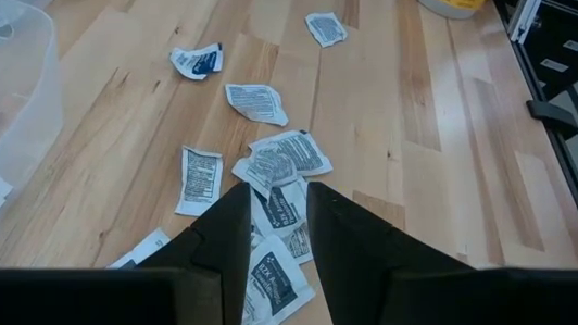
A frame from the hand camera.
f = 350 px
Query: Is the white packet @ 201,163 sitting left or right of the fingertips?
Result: The white packet @ 201,163? left.
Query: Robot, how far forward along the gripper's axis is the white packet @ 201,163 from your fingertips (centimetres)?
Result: 14 cm in the pointing direction.
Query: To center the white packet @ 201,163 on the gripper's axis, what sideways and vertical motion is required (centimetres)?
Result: The gripper should go 5 cm left and 5 cm down.
